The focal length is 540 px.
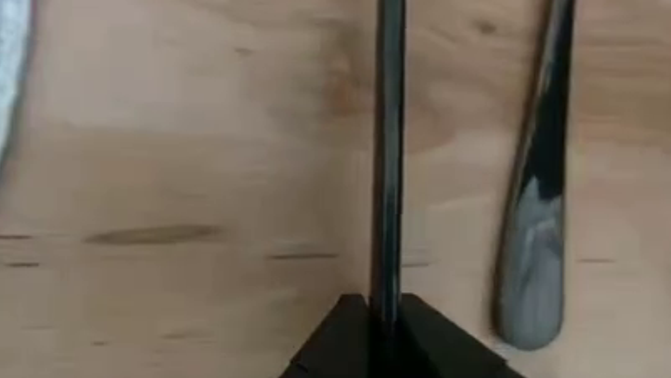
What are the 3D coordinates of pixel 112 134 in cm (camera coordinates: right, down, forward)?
(-3.9, -1.0, 9.6)

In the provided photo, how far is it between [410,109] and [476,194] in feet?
0.082

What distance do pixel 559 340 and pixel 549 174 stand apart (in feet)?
0.138

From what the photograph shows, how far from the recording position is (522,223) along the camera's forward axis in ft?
0.409

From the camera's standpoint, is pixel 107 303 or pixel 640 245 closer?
pixel 107 303

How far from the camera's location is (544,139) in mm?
126

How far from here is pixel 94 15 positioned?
0.094 metres

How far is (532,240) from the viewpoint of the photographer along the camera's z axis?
0.125m

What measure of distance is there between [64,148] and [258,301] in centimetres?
4.5

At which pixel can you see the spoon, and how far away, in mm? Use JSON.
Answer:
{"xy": [541, 194], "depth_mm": 126}

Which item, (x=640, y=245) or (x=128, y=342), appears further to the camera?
(x=640, y=245)

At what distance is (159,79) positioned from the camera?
9.8cm

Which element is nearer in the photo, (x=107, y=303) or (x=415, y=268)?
(x=107, y=303)

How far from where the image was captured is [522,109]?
0.126 metres

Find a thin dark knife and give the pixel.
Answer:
[390,104]

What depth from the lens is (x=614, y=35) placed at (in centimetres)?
13.5

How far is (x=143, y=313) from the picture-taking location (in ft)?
0.322

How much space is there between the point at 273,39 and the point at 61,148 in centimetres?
4.3

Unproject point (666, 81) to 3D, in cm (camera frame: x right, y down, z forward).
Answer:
(8.5, -2.7, 14.2)
